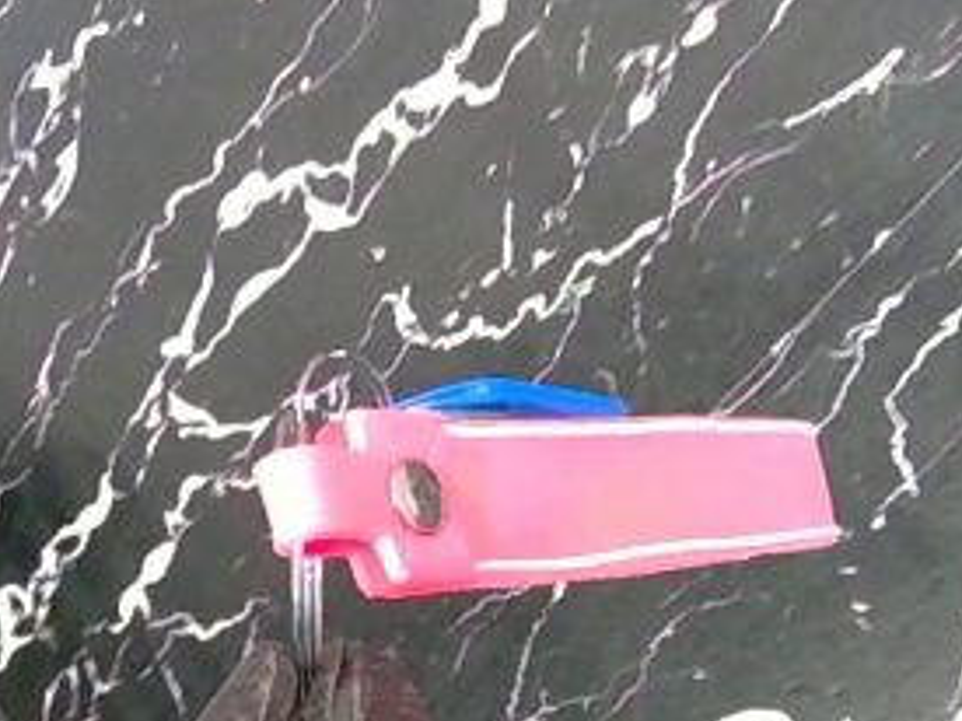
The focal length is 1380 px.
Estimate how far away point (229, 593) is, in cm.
39.6
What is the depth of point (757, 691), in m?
0.295
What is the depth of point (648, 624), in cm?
31.2
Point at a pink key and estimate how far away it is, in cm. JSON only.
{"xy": [435, 505], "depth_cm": 14.0}
